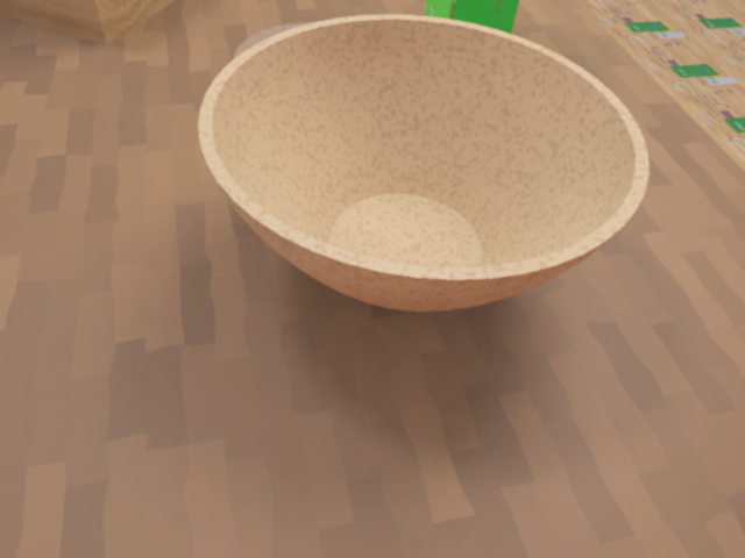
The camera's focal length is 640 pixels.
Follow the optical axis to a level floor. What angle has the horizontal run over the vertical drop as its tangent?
About 43°.

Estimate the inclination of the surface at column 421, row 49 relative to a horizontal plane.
About 64°.

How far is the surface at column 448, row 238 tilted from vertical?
About 90°.

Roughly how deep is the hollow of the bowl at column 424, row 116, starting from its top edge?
About 3 in.

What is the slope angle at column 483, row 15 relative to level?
About 90°.

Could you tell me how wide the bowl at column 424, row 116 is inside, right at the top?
About 6 in.

